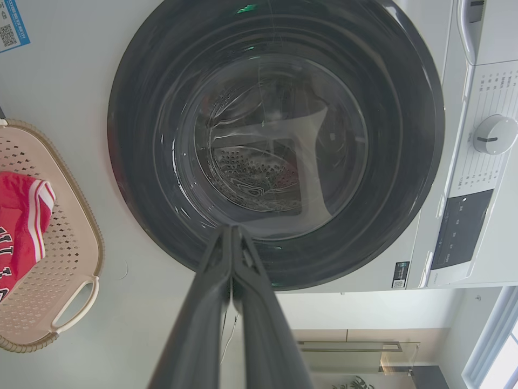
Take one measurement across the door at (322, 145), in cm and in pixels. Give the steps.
Physical size ≈ 44.5 cm
Edges: (109, 145), (442, 145)
Size in pixels = 442 - 109 = 333 px
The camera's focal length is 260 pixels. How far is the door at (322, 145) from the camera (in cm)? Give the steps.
Distance = focal length * physical size / size in pixels = 260 * 44.5 / 333 = 34.7 cm
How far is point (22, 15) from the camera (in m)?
0.327
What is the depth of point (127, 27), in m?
0.326
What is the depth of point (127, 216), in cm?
46.1
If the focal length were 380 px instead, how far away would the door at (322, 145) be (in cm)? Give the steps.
Distance = focal length * physical size / size in pixels = 380 * 44.5 / 333 = 50.8 cm
